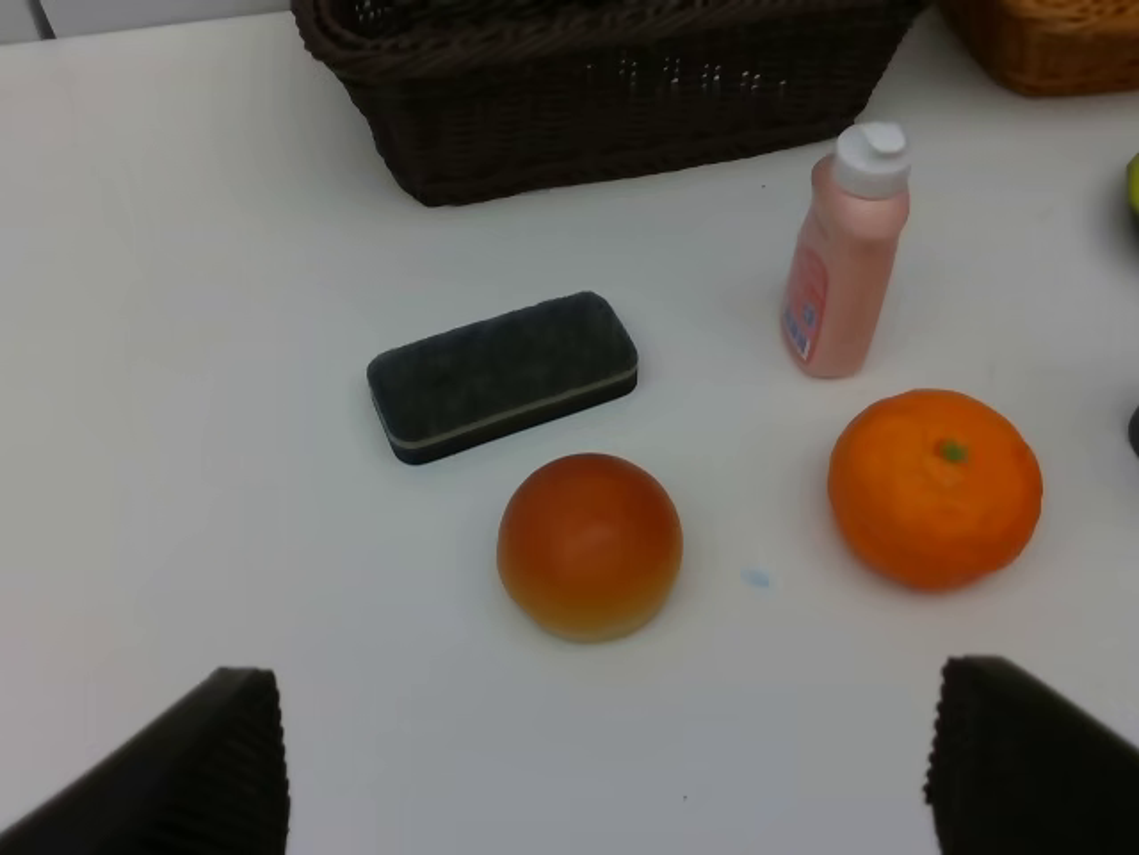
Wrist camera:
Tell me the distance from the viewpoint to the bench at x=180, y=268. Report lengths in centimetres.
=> ~47.9 centimetres
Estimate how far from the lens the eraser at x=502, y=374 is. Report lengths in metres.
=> ~0.419 metres
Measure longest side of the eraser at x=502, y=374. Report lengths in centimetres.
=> ~10.4 centimetres
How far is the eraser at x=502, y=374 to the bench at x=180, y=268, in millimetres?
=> ~166 millimetres
